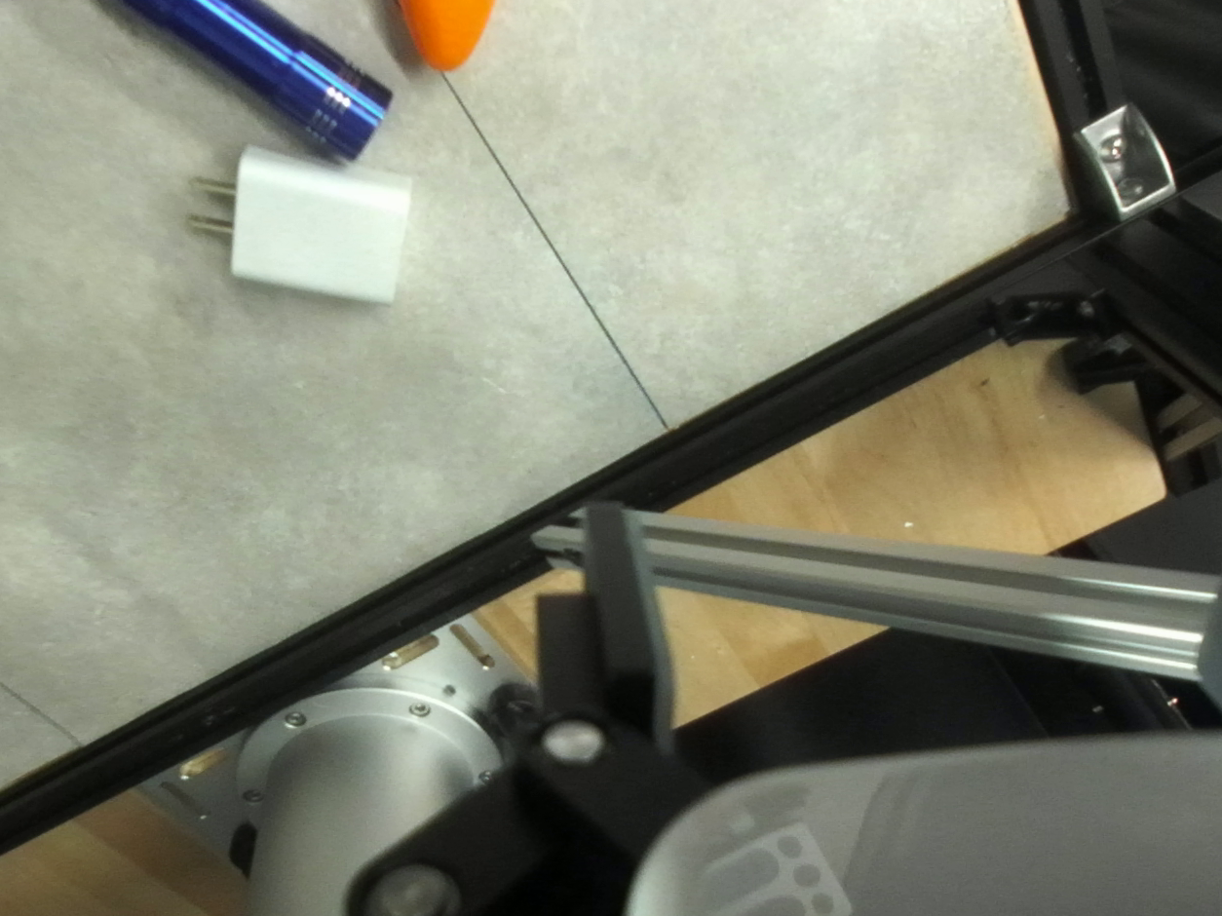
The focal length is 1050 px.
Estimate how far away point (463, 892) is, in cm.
9.6
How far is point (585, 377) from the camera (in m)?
0.390
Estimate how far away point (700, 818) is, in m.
0.080
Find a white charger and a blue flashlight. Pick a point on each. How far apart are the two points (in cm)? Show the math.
White charger: pixel (314, 228), depth: about 32.5 cm
Blue flashlight: pixel (339, 122), depth: about 31.2 cm
Gap in the image plane: about 3.0 cm
Depth gap = 32.5 - 31.2 = 1.3 cm
Straight-line distance = sqrt(gap in the image plane^2 + depth gap^2) = sqrt(3.0^2 + 1.3^2) = 3.3 cm
